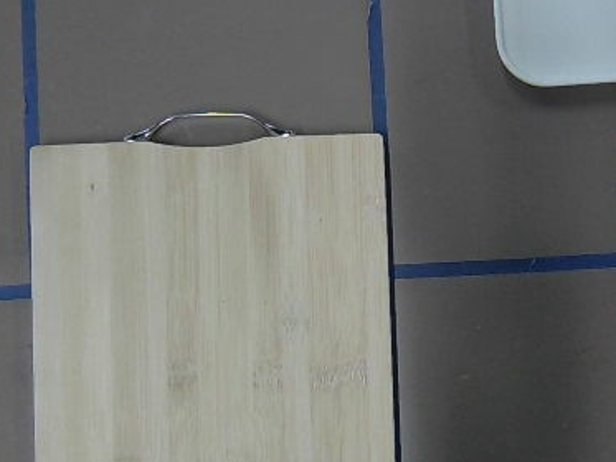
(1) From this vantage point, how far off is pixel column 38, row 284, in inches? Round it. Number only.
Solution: 22
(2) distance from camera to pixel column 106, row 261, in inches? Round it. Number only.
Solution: 22
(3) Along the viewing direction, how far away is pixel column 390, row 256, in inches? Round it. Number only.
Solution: 21
